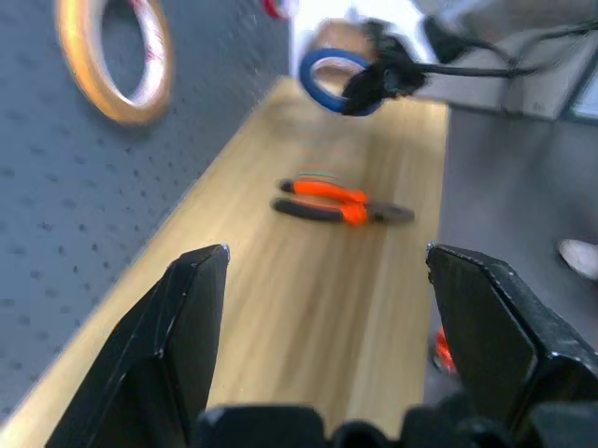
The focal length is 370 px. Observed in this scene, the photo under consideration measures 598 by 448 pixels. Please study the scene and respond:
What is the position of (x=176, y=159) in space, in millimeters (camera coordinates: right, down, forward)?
(-126, -68, 377)

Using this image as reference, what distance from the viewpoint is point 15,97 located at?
0.689 feet

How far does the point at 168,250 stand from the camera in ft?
1.186

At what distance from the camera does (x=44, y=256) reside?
254 mm

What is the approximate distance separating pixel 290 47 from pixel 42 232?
1.628ft

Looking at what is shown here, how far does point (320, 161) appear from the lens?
47.5 centimetres

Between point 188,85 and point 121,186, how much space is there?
12.7 centimetres

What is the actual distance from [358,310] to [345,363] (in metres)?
0.052

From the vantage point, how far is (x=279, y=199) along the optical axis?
414 millimetres

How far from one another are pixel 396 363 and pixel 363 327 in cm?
4.0

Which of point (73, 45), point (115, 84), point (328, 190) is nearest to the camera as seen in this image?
point (73, 45)

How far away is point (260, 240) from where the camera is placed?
381mm

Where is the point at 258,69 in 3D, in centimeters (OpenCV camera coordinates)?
(-5.7, -22.1, 51.9)

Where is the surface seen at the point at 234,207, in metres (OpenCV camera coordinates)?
(-0.071, -0.019, 0.407)

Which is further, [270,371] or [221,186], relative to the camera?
[221,186]

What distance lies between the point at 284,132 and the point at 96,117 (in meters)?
0.280

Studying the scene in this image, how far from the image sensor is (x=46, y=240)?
253 mm

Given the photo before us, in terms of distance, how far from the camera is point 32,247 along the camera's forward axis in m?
0.244

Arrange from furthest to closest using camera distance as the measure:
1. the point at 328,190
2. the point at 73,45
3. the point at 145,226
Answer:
the point at 328,190, the point at 145,226, the point at 73,45

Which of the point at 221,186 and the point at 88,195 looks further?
the point at 221,186

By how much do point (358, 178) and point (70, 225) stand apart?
12.26 inches

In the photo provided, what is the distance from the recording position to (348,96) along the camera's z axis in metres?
0.419
